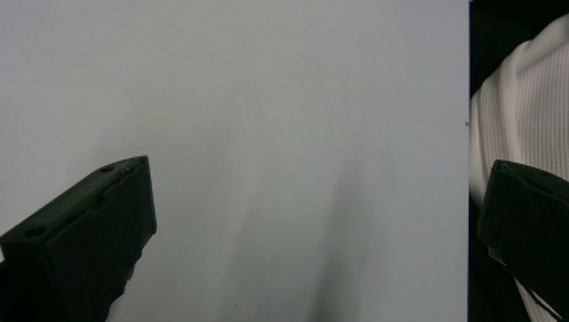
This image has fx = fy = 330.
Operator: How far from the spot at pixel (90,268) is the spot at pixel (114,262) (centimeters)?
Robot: roughly 0.8 centimeters
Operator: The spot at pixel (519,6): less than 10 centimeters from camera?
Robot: No
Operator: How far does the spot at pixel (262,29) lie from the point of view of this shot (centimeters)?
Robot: Roughly 19.6 centimeters.
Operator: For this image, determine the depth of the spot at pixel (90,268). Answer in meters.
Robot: About 0.066 meters.
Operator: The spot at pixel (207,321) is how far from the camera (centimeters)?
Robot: Around 13.2 centimeters.
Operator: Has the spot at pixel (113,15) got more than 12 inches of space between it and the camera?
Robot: No
